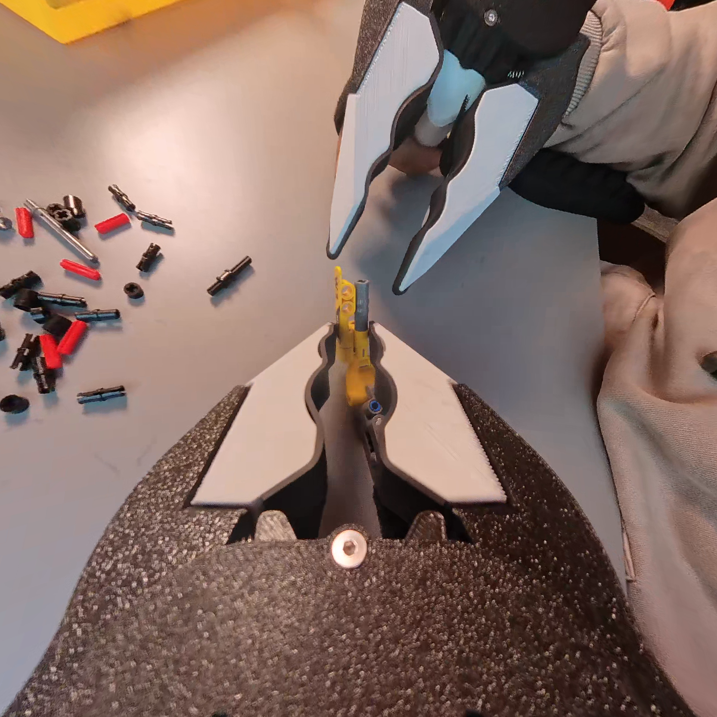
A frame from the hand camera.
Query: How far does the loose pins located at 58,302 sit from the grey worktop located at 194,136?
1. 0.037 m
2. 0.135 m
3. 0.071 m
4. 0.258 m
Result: 2.
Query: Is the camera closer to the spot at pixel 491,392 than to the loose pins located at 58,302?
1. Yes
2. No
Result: 2.
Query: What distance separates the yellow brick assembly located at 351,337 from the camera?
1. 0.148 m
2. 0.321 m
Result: 1.
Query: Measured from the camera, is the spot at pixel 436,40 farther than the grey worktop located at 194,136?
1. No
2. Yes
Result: 1.
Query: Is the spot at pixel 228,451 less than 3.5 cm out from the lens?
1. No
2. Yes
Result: 1.
